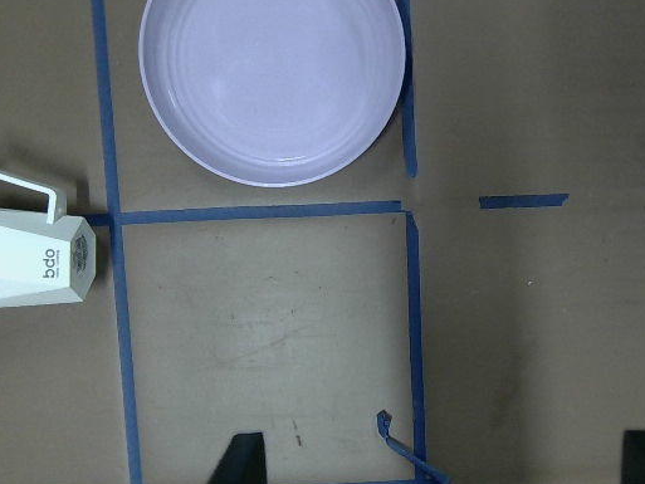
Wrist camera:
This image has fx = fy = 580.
In the tool frame, the plate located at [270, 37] is offset from the fingertips by 115 millimeters left, 175 millimeters up and 315 millimeters forward.
